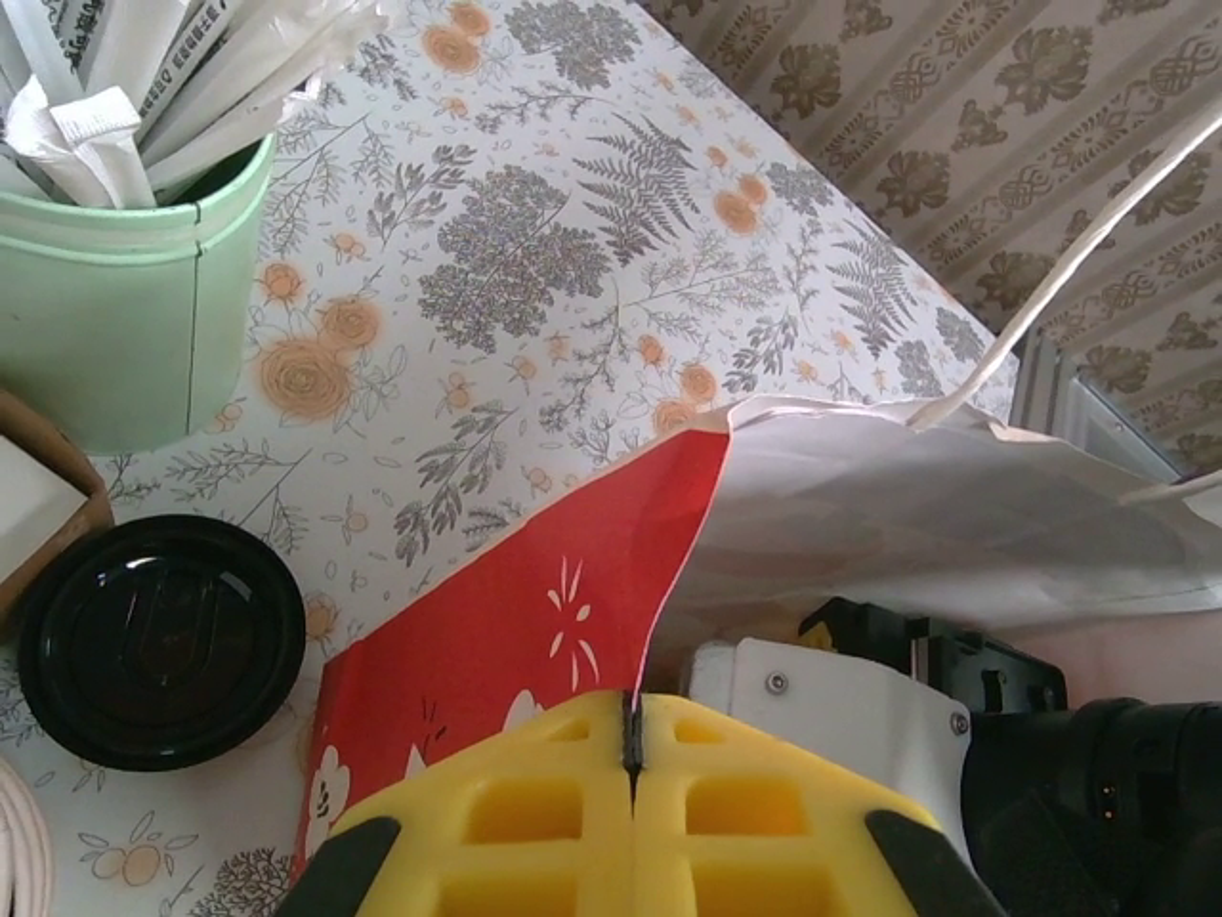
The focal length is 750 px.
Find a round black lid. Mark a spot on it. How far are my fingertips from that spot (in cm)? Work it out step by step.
Where the fingertips would meet: pixel (631, 732), depth ≈ 9.4 cm
Round black lid: pixel (163, 629), depth ≈ 28.0 cm
Forward = object depth - fingertip depth = 28.0 - 9.4 = 18.6 cm
Right of the fingertips ≈ -17.4 cm
Down from the fingertips ≈ 3.0 cm
Distance = √(forward² + right² + down²) = √(18.6² + (-17.4)² + 3.0²) = 25.6 cm
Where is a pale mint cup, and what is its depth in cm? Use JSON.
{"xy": [125, 304], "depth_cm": 22.9}
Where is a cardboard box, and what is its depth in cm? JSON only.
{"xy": [27, 430], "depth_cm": 25.8}
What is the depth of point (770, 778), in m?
0.07
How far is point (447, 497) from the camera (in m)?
0.38
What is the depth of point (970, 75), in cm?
62.6
